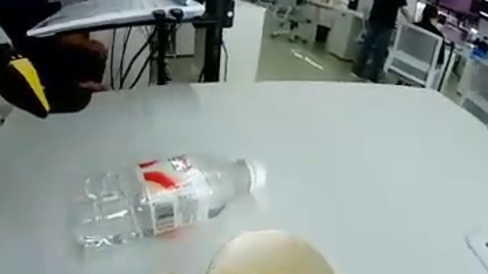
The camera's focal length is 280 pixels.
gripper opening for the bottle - 56 mm
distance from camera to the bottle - 205 mm
